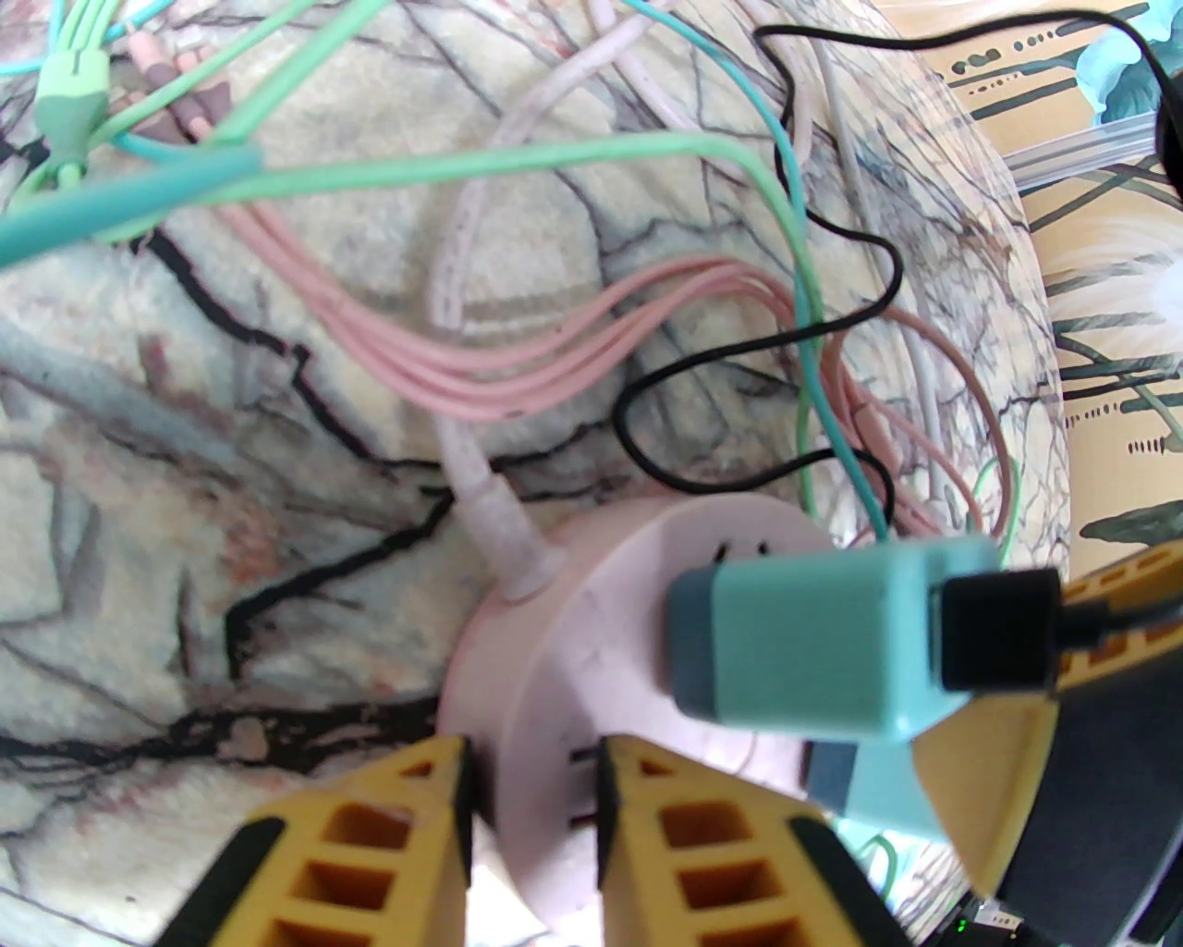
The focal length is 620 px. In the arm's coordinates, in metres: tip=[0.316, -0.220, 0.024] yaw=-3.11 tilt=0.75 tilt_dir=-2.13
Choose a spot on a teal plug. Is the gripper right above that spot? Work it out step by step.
Teal plug: at (812, 637)
Spot straight below the gripper: (506, 740)
Offset right in the image ≈ 0.024 m
Offset up in the image ≈ 0.019 m
Image right, in the arm's axes = (cos(yaw), sin(yaw)) = (cos(-3.11), sin(-3.11)) = (-1.000, -0.032)
Image up, in the arm's axes = (-sin(yaw), cos(yaw)) = (0.032, -1.000)
Move = offset right * image right + offset up * image up = 0.024 * (-1.000, -0.032) + 0.019 * (0.032, -1.000) = (-0.023, -0.020) m
Goal = tip + move = (0.316, -0.220) + (-0.023, -0.020) = (0.293, -0.240) m
Distance to move = sqrt((-0.023)^2 + (-0.020)^2) = 0.030 m
Lined up (within 0.02 m)? 0.030 >= 0.02, so no
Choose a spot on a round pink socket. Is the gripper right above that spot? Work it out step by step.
Round pink socket: at (573, 647)
Spot straight below the gripper: (506, 740)
Offset right in the image ≈ 0.008 m
Offset up in the image ≈ 0.017 m
Image right, in the arm's axes = (cos(yaw), sin(yaw)) = (cos(-3.11), sin(-3.11)) = (-1.000, -0.032)
Image up, in the arm's axes = (-sin(yaw), cos(yaw)) = (0.032, -1.000)
Move = offset right * image right + offset up * image up = 0.008 * (-1.000, -0.032) + 0.017 * (0.032, -1.000) = (-0.007, -0.017) m
Goal = tip + move = (0.316, -0.220) + (-0.007, -0.017) = (0.309, -0.237) m
Distance to move = sqrt((-0.007)^2 + (-0.017)^2) = 0.018 m
Lined up (within 0.02 m)? 0.018 < 0.02, so yes
